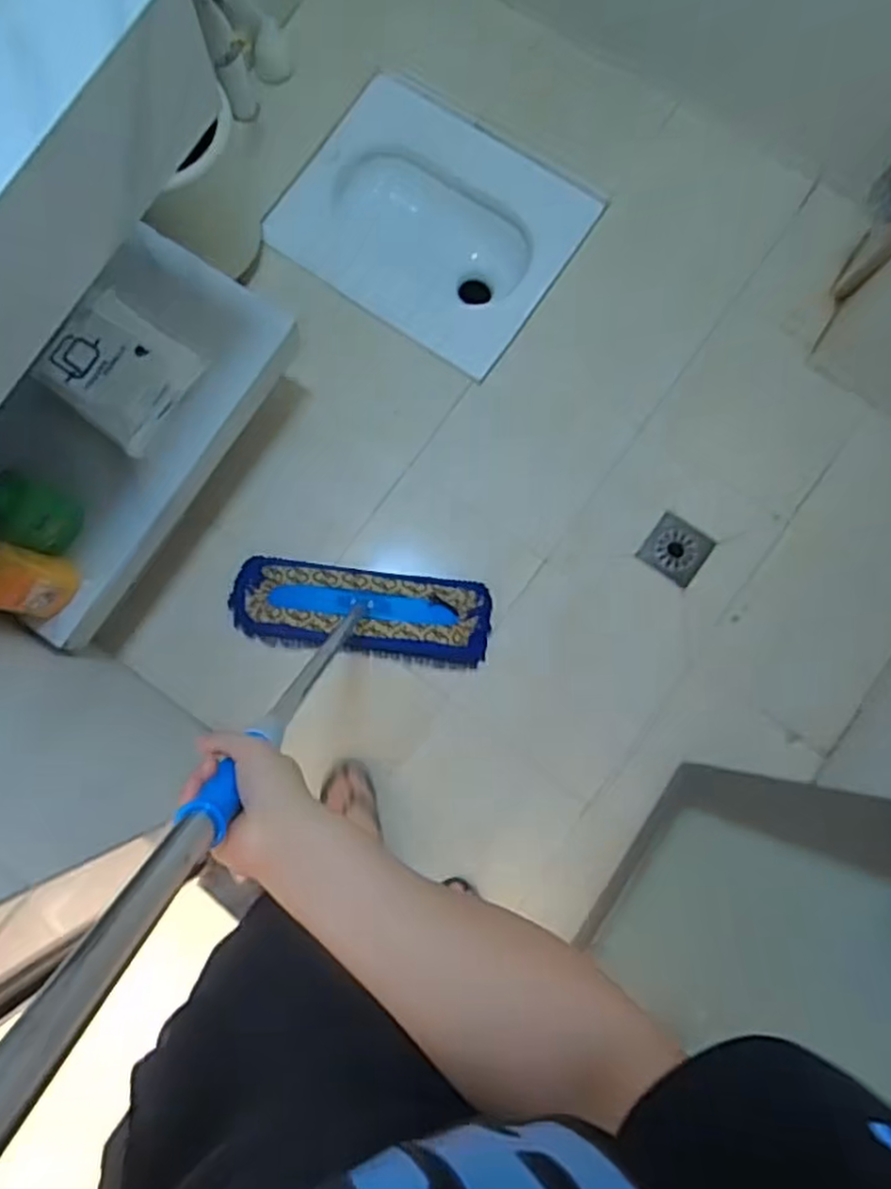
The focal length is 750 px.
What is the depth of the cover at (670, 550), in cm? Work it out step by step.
Edges: (649, 533), (701, 568)
True size ≈ 11.6 cm
Size in the image = √((701 - 649)² + (568 - 533)²) = 63 px
Distance = focal length × true size / size in the image = 750 × 11.6 / 63 = 138.1 cm
